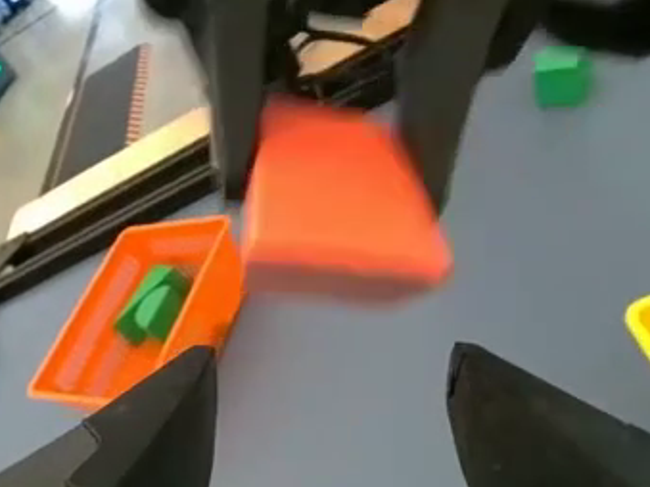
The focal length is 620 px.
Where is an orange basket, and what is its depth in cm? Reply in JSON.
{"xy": [92, 367], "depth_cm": 45.7}
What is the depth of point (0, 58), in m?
4.509
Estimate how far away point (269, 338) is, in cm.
42.4
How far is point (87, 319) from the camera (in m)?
0.462
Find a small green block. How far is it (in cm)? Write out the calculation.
Location: (158, 313)
Opposite edges: (147, 332), (170, 286)
Size in the image = √((170 − 147)² + (332 − 286)²) = 51 px
True size ≈ 3.8 cm
Depth = focal length × true size / size in the image = 620 × 3.8 / 51 = 46.2 cm
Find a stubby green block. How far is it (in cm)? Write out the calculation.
Location: (570, 83)
Opposite edges: (533, 76), (591, 76)
Size in the image = 591 − 533 = 58 px
True size ≈ 3.8 cm
Depth = focal length × true size / size in the image = 620 × 3.8 / 58 = 40.6 cm
